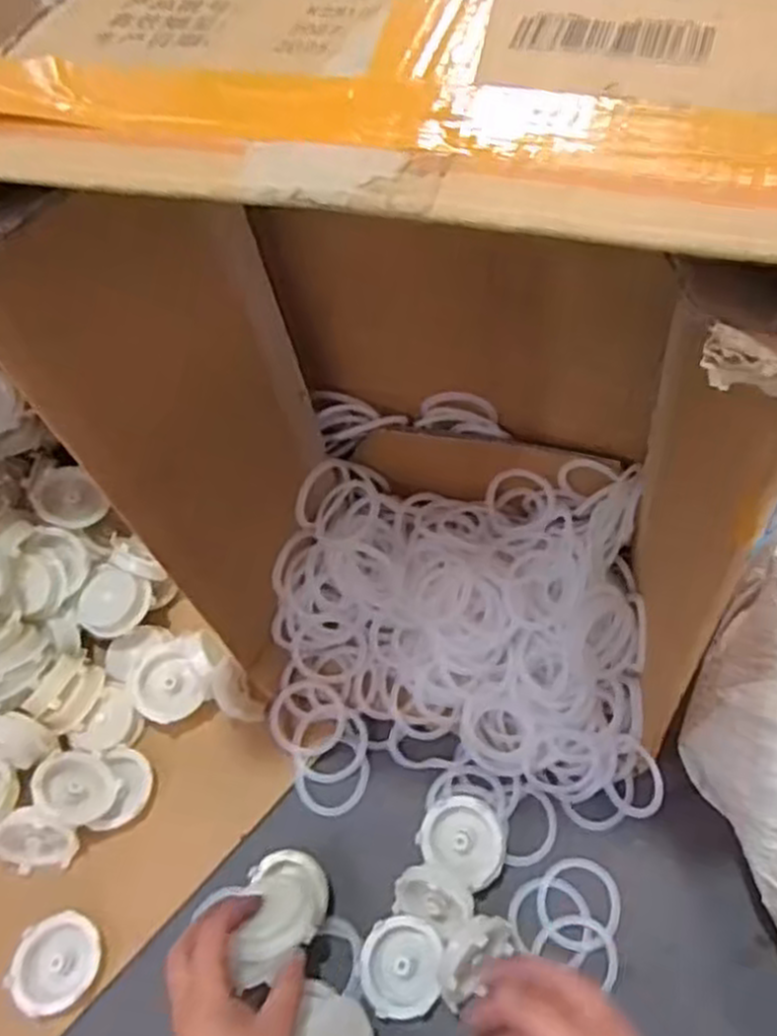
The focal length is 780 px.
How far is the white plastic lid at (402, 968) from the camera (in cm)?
51.9
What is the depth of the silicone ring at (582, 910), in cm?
54.0
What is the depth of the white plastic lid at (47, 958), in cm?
53.2
